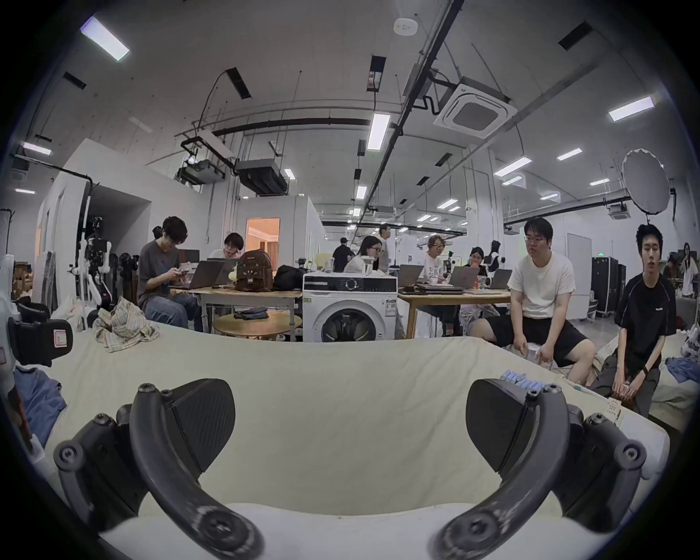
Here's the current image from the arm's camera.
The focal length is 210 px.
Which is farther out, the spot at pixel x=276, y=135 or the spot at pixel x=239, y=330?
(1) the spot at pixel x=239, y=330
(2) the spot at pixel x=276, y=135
2

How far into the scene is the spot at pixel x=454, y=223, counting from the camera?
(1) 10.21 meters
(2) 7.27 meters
2

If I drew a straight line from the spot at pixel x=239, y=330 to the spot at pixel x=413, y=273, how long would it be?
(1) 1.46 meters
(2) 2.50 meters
1

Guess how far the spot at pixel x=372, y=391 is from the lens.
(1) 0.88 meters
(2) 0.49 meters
2

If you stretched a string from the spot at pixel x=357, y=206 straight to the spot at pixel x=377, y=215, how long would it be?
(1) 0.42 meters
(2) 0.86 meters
2

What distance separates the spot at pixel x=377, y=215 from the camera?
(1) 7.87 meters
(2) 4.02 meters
1

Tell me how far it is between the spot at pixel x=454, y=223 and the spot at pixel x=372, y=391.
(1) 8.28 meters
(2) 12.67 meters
1

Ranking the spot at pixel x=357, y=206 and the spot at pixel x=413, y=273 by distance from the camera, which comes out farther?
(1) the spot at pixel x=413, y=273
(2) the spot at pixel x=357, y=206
2

